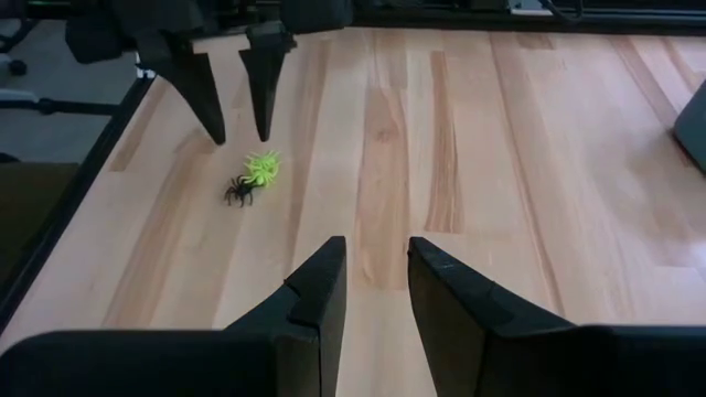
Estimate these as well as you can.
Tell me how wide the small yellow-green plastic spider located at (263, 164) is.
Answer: 2.8 cm
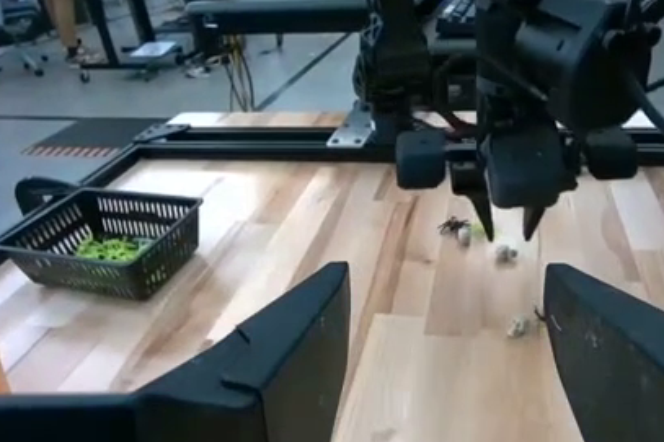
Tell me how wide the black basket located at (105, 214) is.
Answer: 16.7 cm
